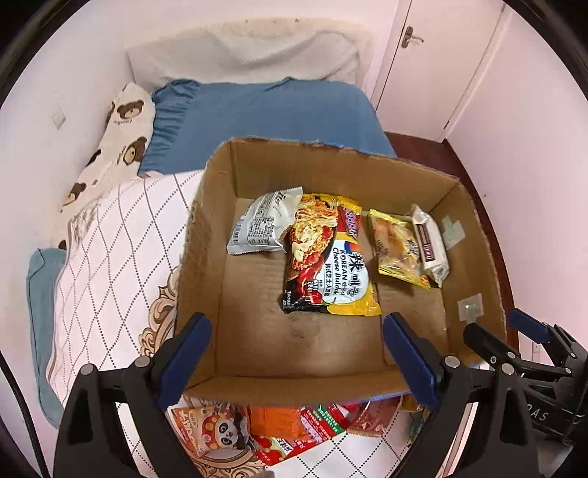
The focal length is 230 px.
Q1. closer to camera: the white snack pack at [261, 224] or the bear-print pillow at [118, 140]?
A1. the white snack pack

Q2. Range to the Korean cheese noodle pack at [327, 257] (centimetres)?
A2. 25.4 cm

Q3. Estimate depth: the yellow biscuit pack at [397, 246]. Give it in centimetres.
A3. 27.5 cm

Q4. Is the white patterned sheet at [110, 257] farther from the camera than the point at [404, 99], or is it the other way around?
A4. the point at [404, 99]

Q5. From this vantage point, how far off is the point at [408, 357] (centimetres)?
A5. 8.3 cm

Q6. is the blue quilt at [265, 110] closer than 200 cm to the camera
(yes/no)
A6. yes

